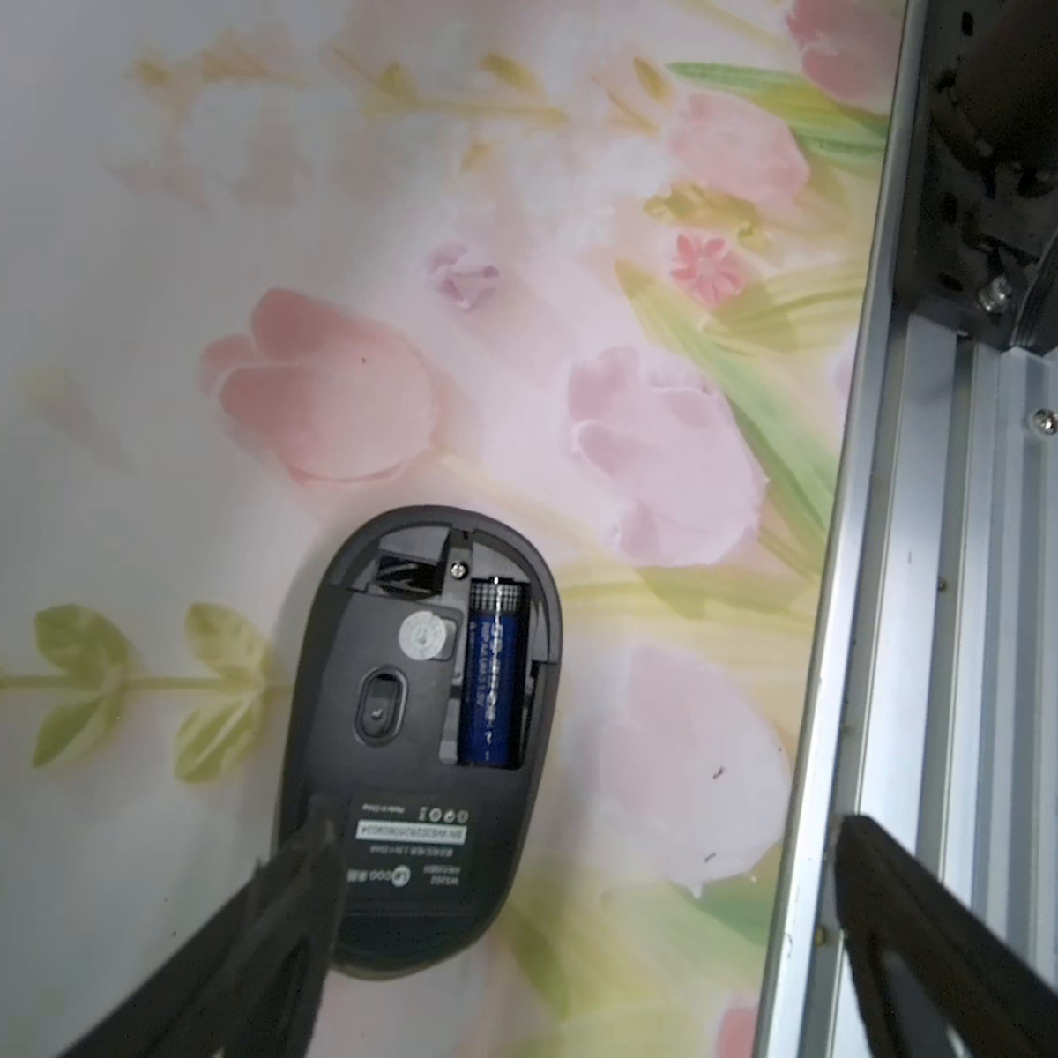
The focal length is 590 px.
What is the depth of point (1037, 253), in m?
0.236
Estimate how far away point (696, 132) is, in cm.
23.7
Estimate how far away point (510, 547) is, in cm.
15.0
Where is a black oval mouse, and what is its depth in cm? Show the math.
Location: (413, 733)
Endpoints: (290, 721), (544, 768)
Size in the image = √((544 - 290)² + (768 - 721)²) = 258 px
Actual size ≈ 5.7 cm
Depth = focal length · actual size / size in the image = 590 · 5.7 / 258 = 13.0 cm
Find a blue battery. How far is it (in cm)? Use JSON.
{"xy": [491, 677], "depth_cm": 14.1}
